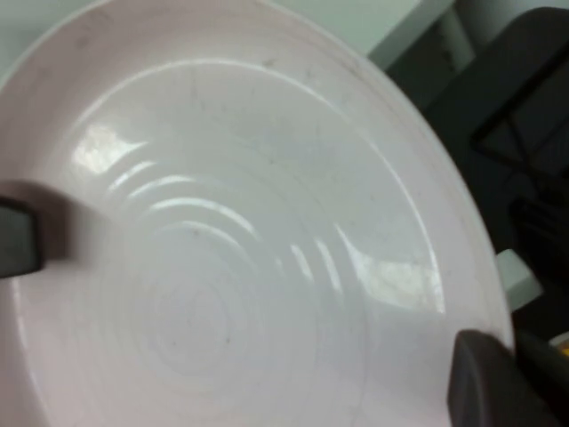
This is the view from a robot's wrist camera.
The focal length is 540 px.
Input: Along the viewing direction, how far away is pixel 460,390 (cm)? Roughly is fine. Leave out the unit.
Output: 11
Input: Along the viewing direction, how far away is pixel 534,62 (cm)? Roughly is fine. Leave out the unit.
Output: 60
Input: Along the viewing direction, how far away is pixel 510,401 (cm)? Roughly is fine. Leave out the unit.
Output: 9
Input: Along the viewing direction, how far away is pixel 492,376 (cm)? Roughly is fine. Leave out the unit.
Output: 9
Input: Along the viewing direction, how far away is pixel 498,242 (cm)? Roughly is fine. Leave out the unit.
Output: 48
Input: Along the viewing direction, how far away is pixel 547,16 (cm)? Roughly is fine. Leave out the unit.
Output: 64
